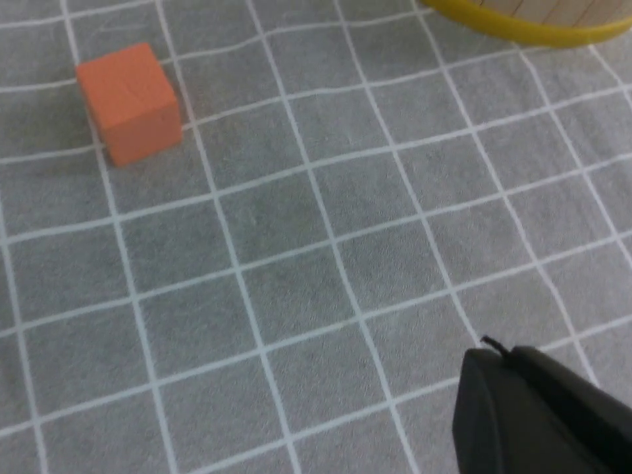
Question: Am I right that the orange cube at (128, 102) is wider than 5 centimeters? True or false?
Answer: False

Question: please estimate depth for the orange cube at (128, 102)
Measure in cm.
Answer: About 26.2 centimeters

